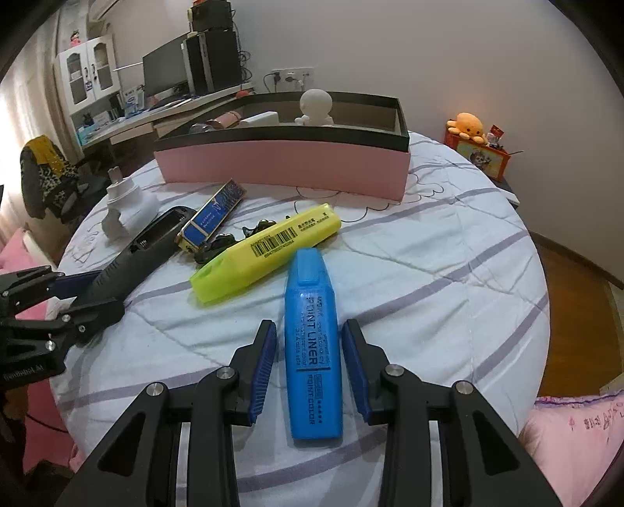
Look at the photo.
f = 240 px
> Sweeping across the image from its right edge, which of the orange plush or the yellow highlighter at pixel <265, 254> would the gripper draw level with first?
the orange plush
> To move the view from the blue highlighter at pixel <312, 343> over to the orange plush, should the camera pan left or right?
right
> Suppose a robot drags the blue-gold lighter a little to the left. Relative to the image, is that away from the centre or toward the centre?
away from the centre
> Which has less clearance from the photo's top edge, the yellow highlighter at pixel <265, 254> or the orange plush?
the orange plush
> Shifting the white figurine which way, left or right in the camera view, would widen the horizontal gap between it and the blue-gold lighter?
right
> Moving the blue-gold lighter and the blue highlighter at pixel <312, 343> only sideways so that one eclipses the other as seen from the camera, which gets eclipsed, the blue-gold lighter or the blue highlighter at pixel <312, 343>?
the blue-gold lighter
